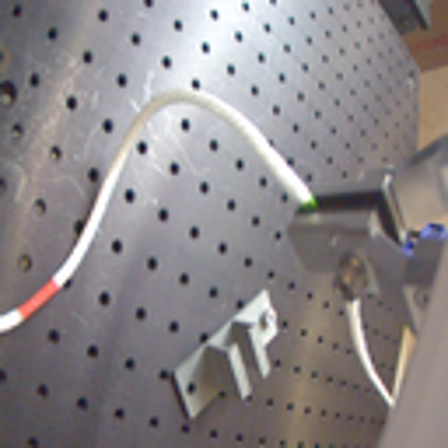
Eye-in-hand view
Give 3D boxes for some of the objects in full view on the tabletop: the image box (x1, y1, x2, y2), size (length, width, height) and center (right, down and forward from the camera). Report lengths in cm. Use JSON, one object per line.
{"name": "gray metal bracket", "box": [175, 290, 276, 420], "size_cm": [8.8, 3.7, 2.9], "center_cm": [1.1, 7.1, 24.8]}

